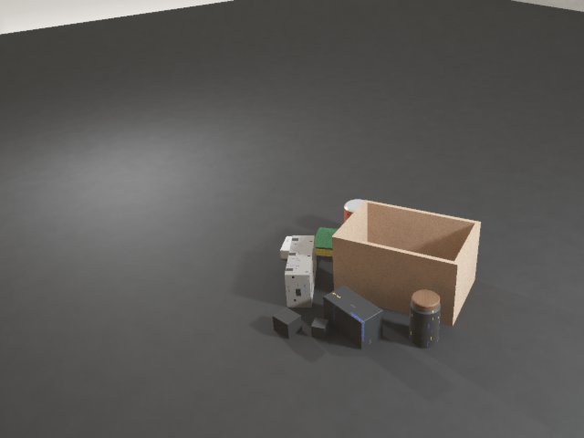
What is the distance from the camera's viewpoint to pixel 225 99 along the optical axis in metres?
2.913

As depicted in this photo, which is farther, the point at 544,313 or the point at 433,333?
the point at 544,313

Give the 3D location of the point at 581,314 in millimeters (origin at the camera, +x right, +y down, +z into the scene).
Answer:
(668, 220, 1340)

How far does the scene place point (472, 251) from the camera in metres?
1.373

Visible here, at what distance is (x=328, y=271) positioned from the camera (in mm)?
1560

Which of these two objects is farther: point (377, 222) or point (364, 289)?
point (377, 222)

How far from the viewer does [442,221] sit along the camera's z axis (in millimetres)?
1439

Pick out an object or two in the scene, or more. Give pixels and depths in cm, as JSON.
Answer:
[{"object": "box", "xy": [353, 317], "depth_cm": 126.9}, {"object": "block", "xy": [286, 322], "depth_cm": 132.1}, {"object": "cube", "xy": [319, 328], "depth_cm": 131.5}]

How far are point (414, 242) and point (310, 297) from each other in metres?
0.316

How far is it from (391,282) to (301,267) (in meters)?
0.215

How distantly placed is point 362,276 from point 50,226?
3.493 feet

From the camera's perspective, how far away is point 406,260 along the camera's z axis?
131.2 centimetres

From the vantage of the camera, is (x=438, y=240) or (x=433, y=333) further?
(x=438, y=240)

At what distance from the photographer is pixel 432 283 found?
130.7cm

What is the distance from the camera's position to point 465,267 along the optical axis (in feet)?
4.399

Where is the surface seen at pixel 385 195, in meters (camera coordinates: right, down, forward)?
(0.307, -0.076, 1.914)

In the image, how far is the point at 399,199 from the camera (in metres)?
1.885

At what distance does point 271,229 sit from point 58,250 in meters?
0.635
